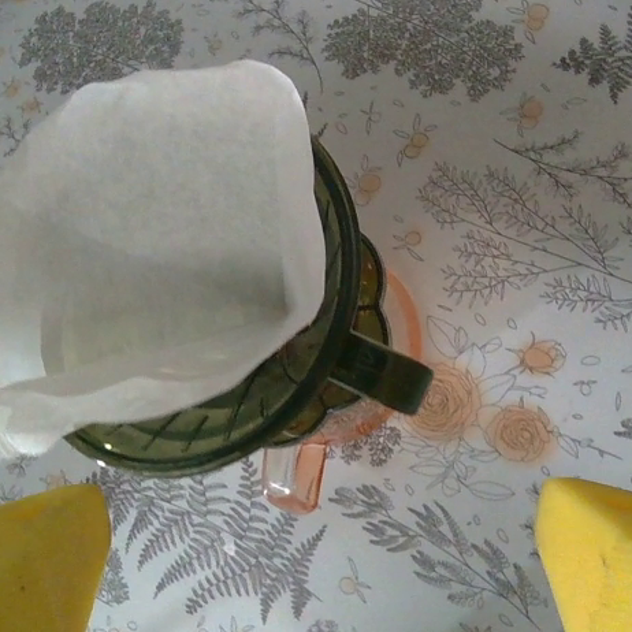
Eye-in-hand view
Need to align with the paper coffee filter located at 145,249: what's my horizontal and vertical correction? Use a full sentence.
To center the paper coffee filter located at 145,249 on the tool axis, the gripper moves 51 mm left and 19 mm up.

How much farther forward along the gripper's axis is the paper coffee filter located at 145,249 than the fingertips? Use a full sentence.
In the gripper's forward direction, the gap from the tips to the paper coffee filter located at 145,249 measures 82 mm.

